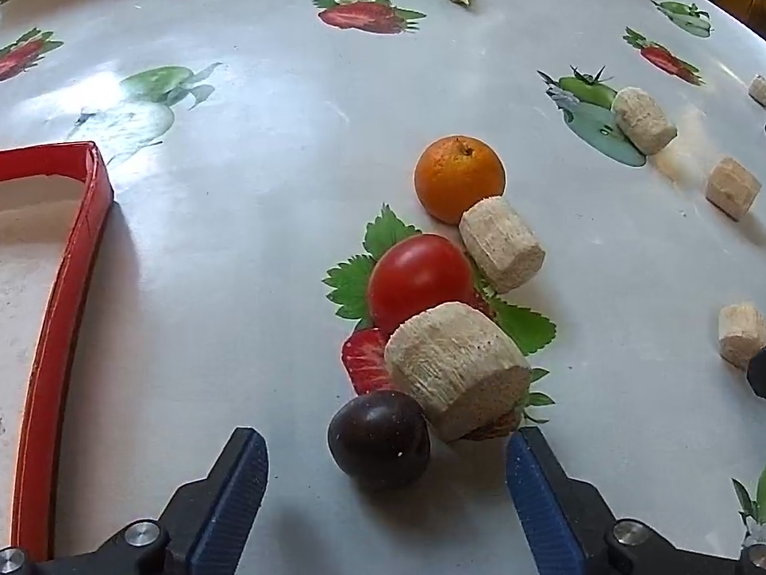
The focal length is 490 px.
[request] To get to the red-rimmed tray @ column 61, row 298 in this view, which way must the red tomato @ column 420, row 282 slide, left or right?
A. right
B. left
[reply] B. left
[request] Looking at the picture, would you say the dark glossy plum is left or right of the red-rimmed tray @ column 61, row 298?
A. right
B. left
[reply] A. right
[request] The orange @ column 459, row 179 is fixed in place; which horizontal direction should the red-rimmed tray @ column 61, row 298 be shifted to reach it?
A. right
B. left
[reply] A. right
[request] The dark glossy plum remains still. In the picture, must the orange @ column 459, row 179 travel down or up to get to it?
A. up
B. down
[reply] B. down
